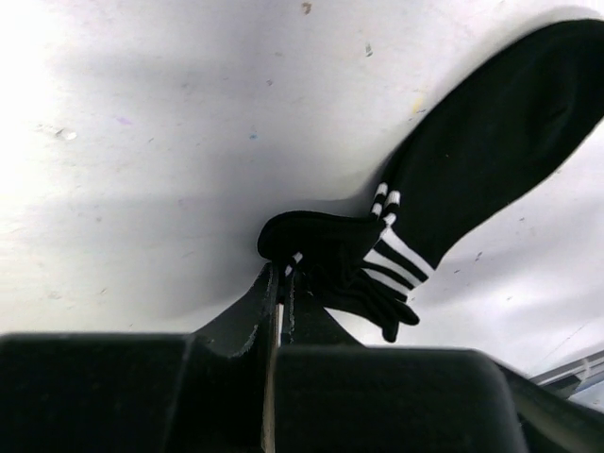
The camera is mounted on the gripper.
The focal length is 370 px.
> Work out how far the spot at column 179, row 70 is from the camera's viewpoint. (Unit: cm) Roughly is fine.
About 10 centimetres
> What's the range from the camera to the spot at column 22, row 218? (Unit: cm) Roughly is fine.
About 10 centimetres
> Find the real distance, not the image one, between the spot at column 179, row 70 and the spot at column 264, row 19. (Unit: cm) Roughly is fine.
About 3 centimetres
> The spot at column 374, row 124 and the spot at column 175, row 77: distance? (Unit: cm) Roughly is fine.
About 7 centimetres
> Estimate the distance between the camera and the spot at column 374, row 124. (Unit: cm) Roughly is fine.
About 14 centimetres
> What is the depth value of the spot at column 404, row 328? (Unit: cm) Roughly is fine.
About 22 centimetres
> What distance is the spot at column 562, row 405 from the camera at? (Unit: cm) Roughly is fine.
About 12 centimetres
